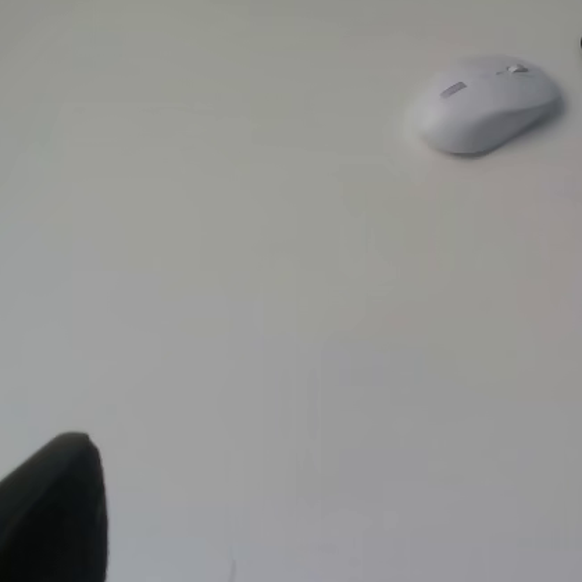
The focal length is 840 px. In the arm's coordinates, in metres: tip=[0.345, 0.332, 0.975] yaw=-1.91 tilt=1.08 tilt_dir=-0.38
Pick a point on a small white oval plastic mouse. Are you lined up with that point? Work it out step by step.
Small white oval plastic mouse: at (485, 106)
Where the gripper would land if it went straight down: below the image
Offset right in the image ~ 0.106 m
Offset up in the image ~ 0.347 m
Image right, in the arm's axes = (cos(yaw), sin(yaw)) = (cos(-1.91), sin(-1.91)) = (-0.333, -0.943)
Image up, in the arm's axes = (-sin(yaw), cos(yaw)) = (0.943, -0.333)
Move = offset right * image right + offset up * image up = 0.106 * (-0.333, -0.943) + 0.347 * (0.943, -0.333) = (0.292, -0.216) m
Goal = tip + move = (0.345, 0.332) + (0.292, -0.216) = (0.637, 0.116) m
Length of the move = sqrt(0.292**2 + (-0.216)**2) = 0.363 m
Lined up (within 0.02 m)? 0.363 >= 0.02, so no
